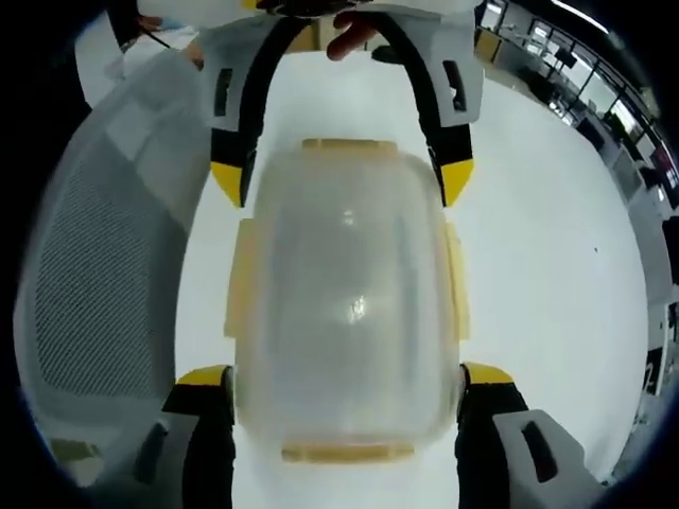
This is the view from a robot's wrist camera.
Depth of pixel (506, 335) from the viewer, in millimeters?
161 mm

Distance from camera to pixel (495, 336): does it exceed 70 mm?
yes

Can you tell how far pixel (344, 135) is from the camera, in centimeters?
23 cm

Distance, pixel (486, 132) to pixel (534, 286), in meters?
0.24 m

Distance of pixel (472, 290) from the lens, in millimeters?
176 mm

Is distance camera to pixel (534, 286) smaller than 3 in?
no

